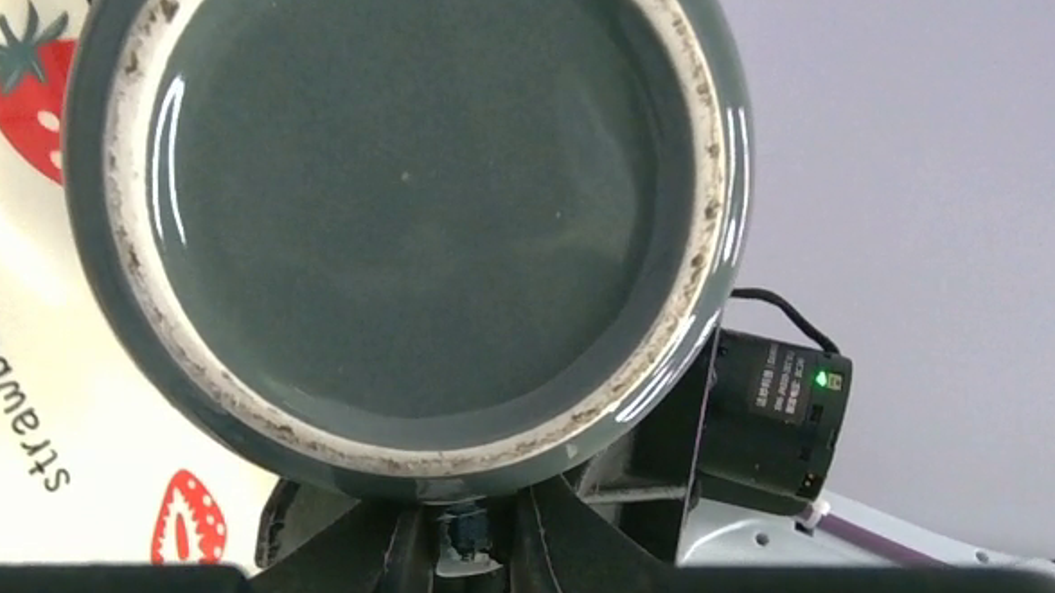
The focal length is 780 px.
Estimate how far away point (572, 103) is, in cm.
8.8
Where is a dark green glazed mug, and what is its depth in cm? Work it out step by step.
Location: (407, 99)
Endpoints: (69, 203), (746, 203)
Apparent size = 746 - 69 = 677 px
True size ~ 7.8 cm
Distance = focal length * true size / apparent size = 780 * 7.8 / 677 = 9.0 cm
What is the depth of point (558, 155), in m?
0.089
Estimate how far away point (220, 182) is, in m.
0.087
